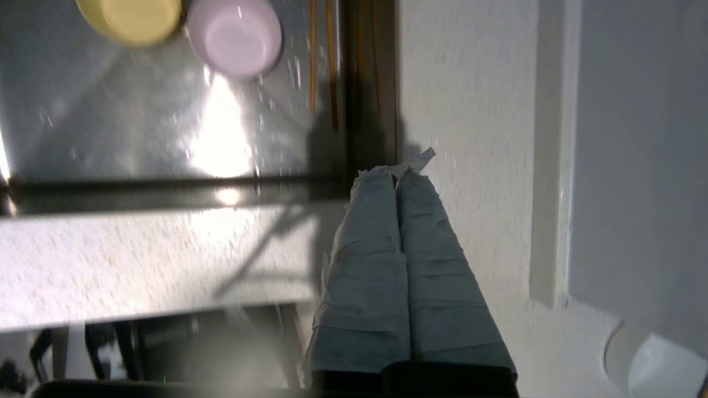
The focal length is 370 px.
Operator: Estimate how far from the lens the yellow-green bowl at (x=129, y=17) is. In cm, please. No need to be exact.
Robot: ~51 centimetres
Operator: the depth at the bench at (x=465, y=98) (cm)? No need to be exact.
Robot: ~40 centimetres
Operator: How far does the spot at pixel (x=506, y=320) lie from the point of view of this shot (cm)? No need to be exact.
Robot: ~43 centimetres
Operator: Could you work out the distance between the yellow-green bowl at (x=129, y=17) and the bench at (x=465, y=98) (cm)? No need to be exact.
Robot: ~46 centimetres
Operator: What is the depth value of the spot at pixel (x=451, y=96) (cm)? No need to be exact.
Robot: ~40 centimetres
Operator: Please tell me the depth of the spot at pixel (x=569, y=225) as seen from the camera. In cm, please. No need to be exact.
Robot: ~39 centimetres
